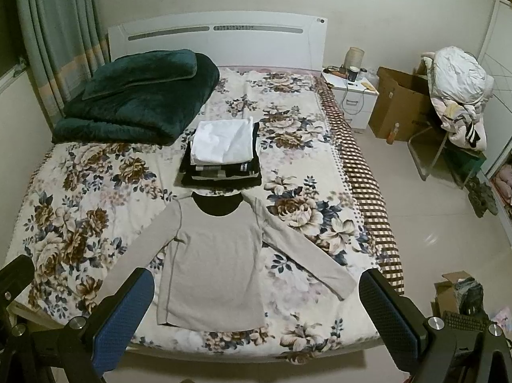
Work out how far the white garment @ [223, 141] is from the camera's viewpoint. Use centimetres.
Roughly 83.8 centimetres from the viewpoint.
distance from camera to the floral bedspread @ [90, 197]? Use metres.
0.837 metres or so.
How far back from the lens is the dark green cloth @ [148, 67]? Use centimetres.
The camera is 108.9 centimetres from the dark green cloth @ [148, 67].
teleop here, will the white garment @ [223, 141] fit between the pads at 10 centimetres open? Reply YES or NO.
NO.
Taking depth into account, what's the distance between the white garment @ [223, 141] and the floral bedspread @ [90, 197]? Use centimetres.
About 59.9 centimetres, straight-line.
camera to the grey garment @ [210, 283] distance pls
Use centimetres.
The depth is 68.2 centimetres.
